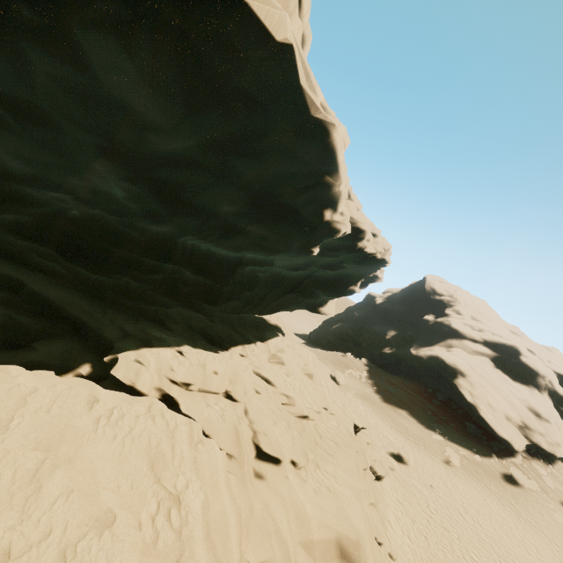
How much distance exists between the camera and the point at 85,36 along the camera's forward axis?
11.4ft

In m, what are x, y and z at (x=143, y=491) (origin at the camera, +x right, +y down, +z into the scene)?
(-1.88, 2.86, 3.84)

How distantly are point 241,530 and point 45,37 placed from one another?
7244 mm

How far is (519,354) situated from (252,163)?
46850mm

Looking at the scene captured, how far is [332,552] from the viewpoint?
257 inches

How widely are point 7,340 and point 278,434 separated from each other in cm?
885

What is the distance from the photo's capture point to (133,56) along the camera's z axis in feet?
11.7

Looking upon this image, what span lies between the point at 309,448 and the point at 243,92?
1018 cm

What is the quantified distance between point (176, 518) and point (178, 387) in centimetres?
601

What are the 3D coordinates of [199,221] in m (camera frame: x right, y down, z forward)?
(-2.32, -1.70, 7.93)

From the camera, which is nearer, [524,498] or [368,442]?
[368,442]

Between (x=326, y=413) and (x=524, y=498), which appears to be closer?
(x=326, y=413)

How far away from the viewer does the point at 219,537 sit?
3.97 metres

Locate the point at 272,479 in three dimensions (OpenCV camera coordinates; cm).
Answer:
(-26, 549, 779)

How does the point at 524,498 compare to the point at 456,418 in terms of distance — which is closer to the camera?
the point at 524,498

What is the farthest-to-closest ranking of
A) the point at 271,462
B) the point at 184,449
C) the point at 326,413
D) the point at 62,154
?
the point at 326,413, the point at 271,462, the point at 62,154, the point at 184,449

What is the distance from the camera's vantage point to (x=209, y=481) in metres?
4.57

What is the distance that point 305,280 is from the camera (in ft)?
56.7

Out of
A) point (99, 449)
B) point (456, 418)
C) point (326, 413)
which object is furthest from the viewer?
point (456, 418)

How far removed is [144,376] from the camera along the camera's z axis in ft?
28.3

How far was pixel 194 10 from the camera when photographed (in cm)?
320

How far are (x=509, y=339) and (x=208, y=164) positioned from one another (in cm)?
5096

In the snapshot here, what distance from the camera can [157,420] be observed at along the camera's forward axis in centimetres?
509
